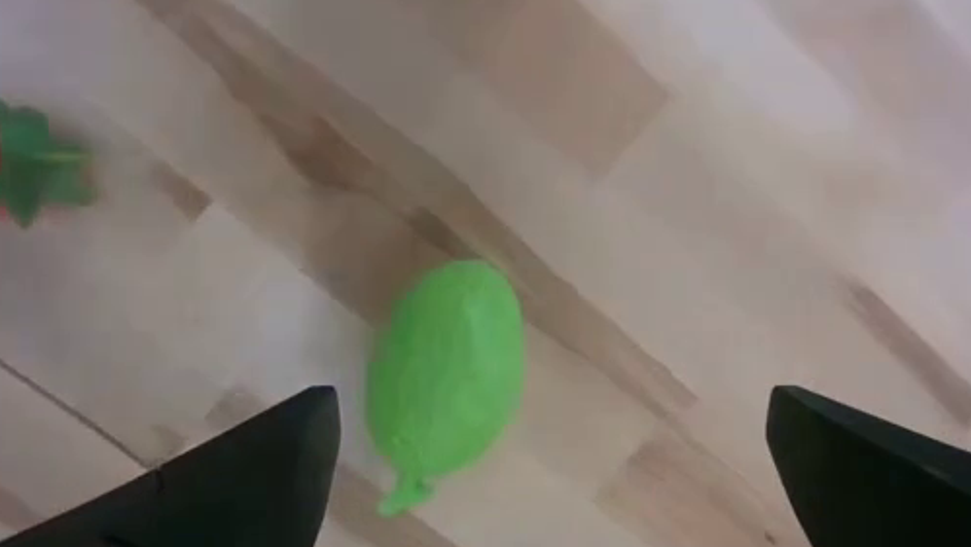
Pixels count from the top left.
Q1. Splitting the image down the middle, would the right piece hold more or less of the strawberry at pixel <2, 164> than the left piece?
(A) more (B) less
A1. (B)

Q2. Rejecting the object shown lower in the frame, which of the green bumpy fruit at pixel <448, 357> or the strawberry at pixel <2, 164> would be chosen?
(A) the strawberry (B) the green bumpy fruit
A2. (A)

Q3. Which direction should a lid resting on the green bumpy fruit at pixel <448, 357> be shifted in the image to cover the strawberry at pixel <2, 164> instead, right or left?
(A) right (B) left
A3. (B)

